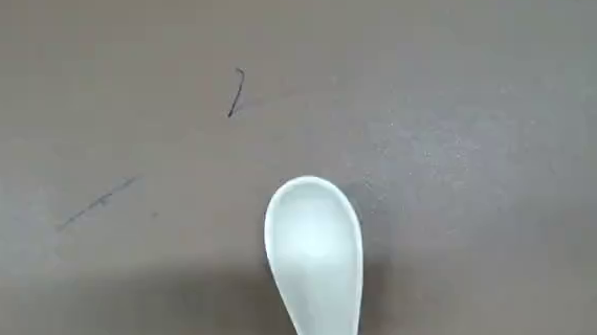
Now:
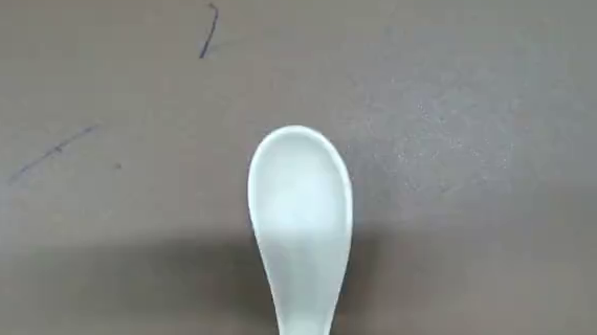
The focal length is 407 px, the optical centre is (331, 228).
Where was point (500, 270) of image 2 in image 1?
[501, 293]
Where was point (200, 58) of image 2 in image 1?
[227, 115]
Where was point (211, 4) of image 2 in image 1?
[237, 69]
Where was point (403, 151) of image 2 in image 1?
[409, 190]
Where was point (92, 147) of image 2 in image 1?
[133, 196]
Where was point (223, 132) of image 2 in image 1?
[249, 179]
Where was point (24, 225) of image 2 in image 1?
[72, 268]
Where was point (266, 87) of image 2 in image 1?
[286, 139]
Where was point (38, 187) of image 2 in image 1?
[84, 234]
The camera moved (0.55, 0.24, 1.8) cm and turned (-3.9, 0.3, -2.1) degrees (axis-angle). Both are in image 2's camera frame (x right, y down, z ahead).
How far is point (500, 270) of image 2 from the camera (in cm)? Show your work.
In image 1: (501, 293)
Lens distortion: small
With the camera's turn undone = (501, 293) rotated by (3.9, -0.3, 2.1) degrees = (495, 271)
Parallax in x = 495 - 500 = -5 px, too small to triangulate
Depth ≈ 15.0 cm
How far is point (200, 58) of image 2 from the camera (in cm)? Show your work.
In image 1: (227, 115)
Lens distortion: small
With the camera's turn undone = (227, 115) rotated by (3.9, -0.3, 2.1) degrees = (227, 80)
Parallax in x = 227 - 200 = 27 px
Pixels from centre = 227 - 331 = -104 px
Depth = (focal length × move right - pixels from centre × move ahead) / parallax = (407 × 0.55 - (-104) × 1.8) / 27 = (223.85 - (-187.2)) / 27 = 411.05 / 27 = 15.2 cm
